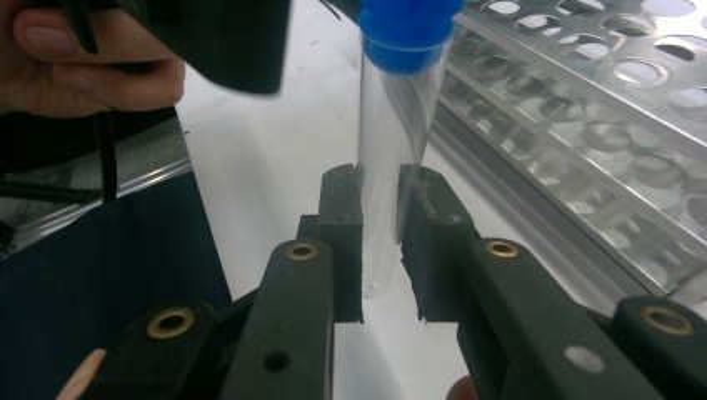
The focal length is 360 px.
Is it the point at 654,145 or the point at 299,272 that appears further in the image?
the point at 654,145

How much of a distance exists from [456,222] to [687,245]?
105 millimetres

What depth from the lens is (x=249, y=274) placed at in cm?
18.6

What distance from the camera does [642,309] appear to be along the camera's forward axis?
5.7 cm

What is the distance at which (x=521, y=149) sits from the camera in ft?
0.60

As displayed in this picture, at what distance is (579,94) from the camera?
141 mm

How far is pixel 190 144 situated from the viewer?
25.9 centimetres

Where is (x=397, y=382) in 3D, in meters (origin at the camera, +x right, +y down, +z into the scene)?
(0.018, 0.073, 0.144)

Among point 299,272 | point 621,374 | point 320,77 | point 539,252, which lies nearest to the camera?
point 621,374

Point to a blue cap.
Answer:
(407, 40)

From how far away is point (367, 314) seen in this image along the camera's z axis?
164 mm

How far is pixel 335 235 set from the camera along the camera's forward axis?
0.08 metres

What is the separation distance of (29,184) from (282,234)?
4.453 feet

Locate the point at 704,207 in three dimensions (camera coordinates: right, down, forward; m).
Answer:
(0.112, 0.002, 0.115)

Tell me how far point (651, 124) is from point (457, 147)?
108mm

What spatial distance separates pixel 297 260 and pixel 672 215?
0.434 feet

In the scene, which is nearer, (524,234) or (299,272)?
(299,272)

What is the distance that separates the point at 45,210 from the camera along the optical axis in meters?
1.19
